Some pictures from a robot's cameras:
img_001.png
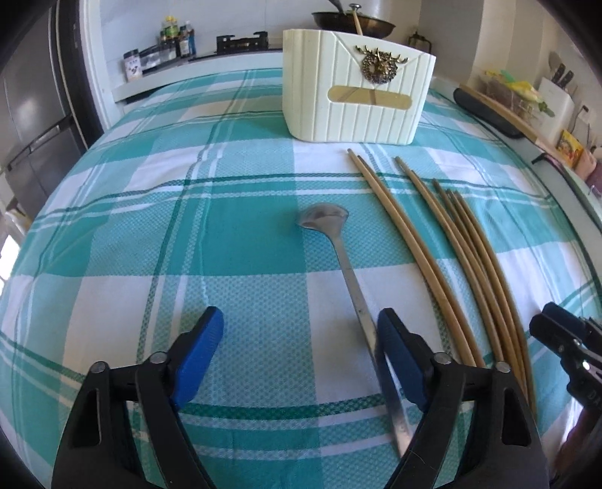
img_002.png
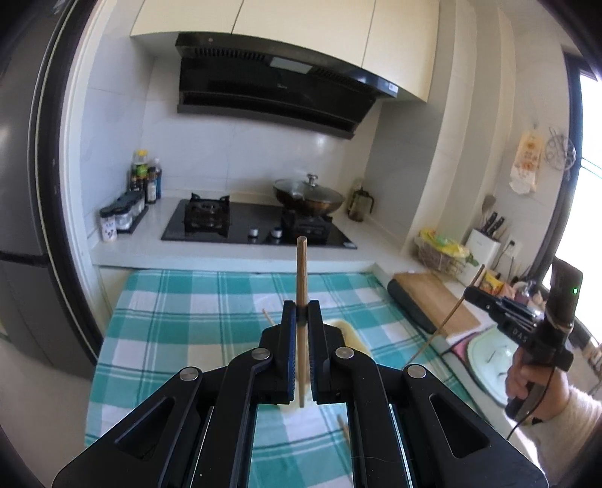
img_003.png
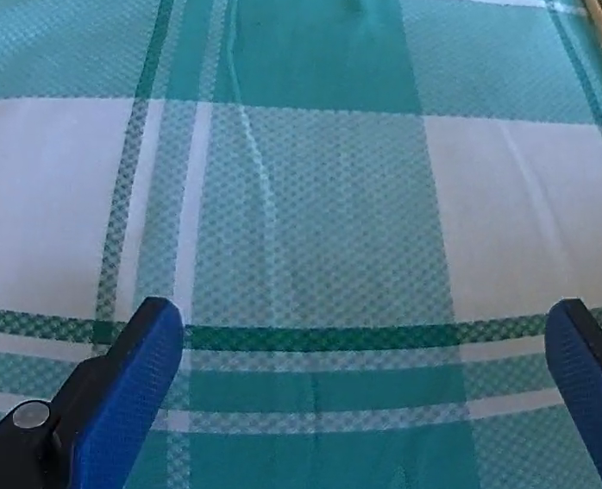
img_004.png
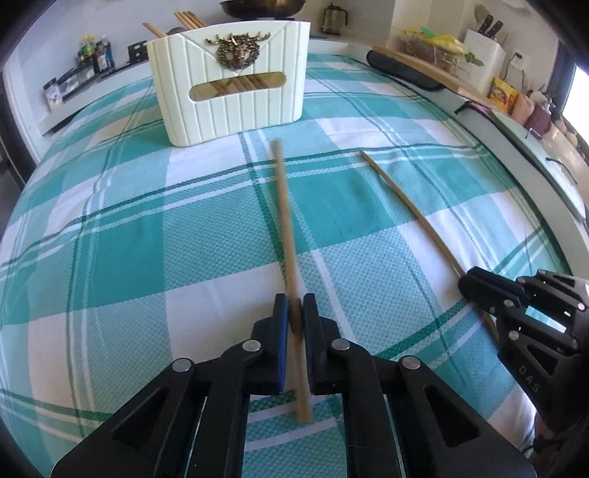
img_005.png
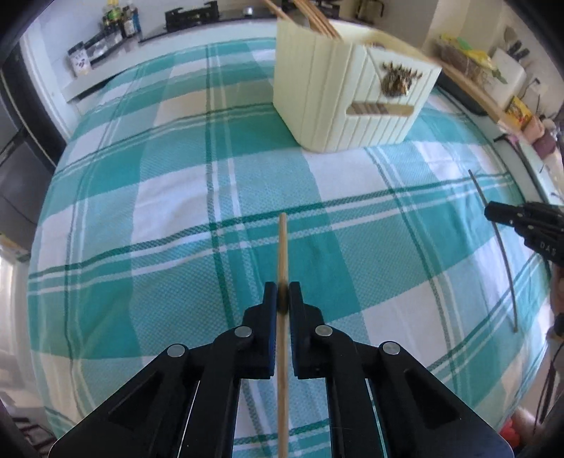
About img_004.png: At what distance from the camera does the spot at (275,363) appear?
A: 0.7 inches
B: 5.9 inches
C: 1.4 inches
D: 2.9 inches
D
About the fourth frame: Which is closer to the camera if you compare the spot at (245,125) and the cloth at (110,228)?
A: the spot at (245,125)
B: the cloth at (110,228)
B
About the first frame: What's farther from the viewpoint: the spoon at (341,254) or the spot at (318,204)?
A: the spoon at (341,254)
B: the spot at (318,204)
B
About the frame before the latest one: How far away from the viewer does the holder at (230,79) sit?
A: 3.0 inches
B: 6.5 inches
B
